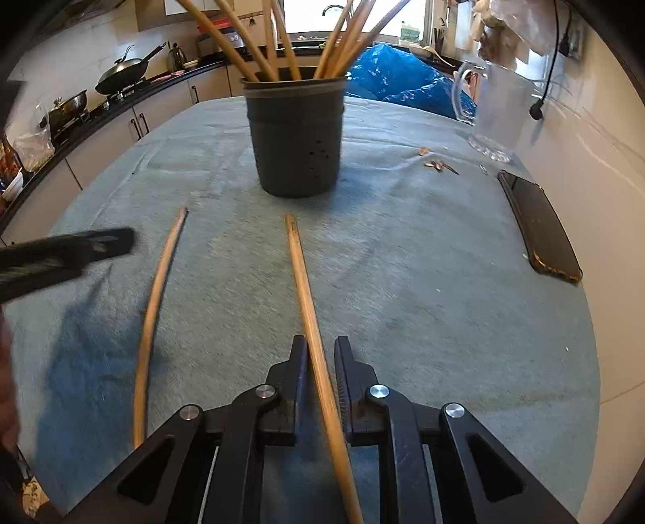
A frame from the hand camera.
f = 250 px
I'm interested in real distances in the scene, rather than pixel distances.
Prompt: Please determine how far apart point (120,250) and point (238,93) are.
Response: 1674 millimeters

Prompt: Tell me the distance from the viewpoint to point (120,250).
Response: 118 millimeters

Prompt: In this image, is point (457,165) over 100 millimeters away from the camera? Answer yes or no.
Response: yes

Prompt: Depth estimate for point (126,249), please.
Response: 124 millimeters

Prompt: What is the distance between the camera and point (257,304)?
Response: 143 millimeters

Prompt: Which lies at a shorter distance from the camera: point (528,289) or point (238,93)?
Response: point (528,289)

